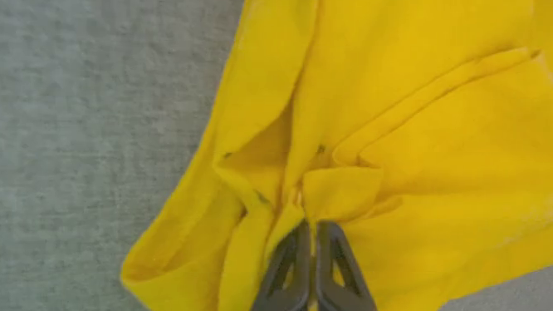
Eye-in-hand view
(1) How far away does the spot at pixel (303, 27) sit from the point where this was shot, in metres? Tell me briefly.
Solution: The spot at pixel (303, 27) lies at roughly 0.091 m from the camera.
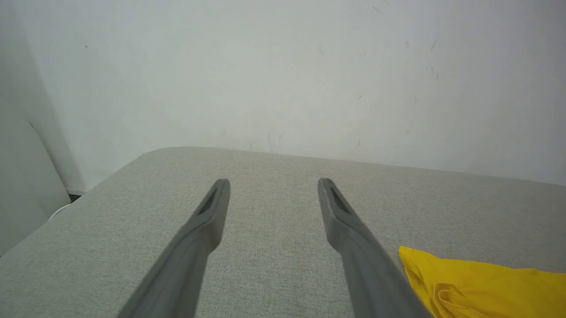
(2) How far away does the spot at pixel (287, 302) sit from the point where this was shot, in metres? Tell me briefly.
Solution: The spot at pixel (287, 302) lies at roughly 0.203 m from the camera.
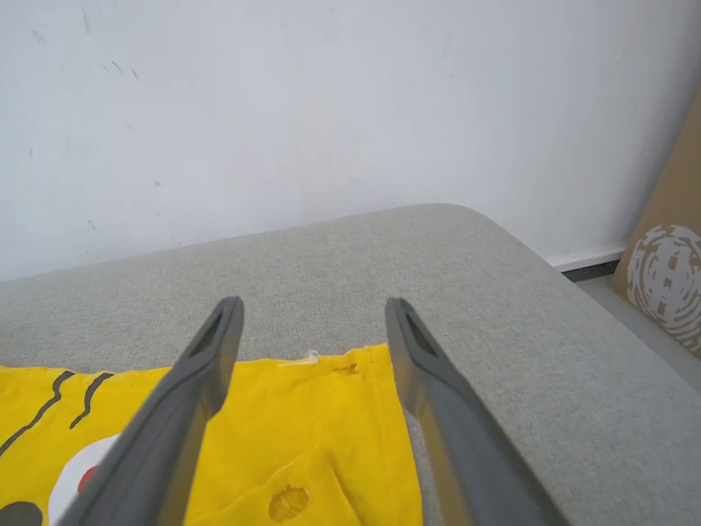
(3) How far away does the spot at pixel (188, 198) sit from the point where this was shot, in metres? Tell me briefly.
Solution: The spot at pixel (188, 198) lies at roughly 0.552 m from the camera.
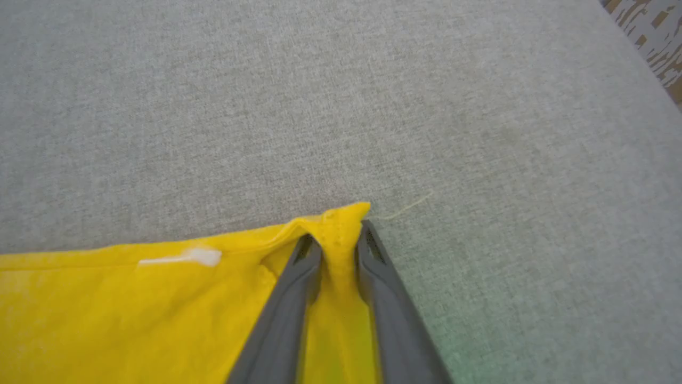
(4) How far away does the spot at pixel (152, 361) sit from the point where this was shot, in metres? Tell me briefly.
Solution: The spot at pixel (152, 361) lies at roughly 0.085 m from the camera.
